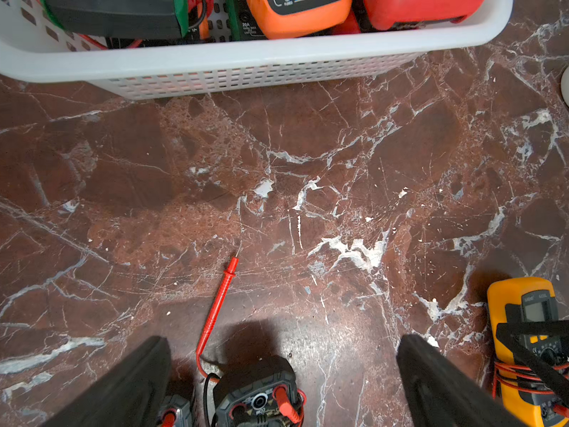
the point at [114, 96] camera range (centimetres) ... 22.0
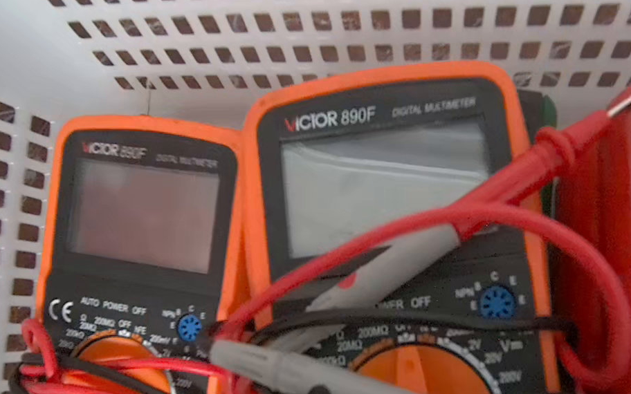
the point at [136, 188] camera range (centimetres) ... 17.7
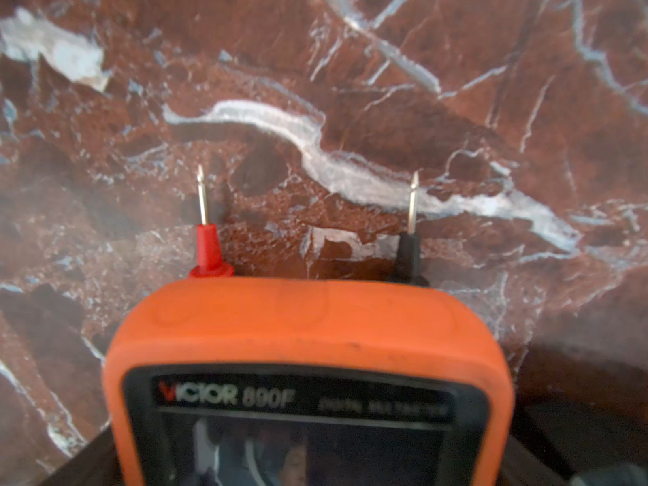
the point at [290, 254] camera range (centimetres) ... 8.8
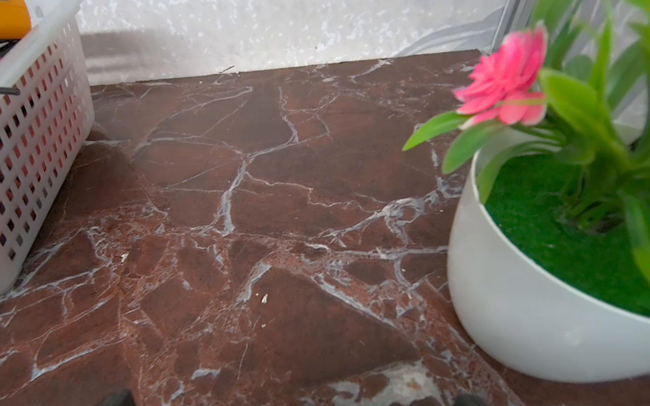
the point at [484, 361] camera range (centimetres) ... 17.7
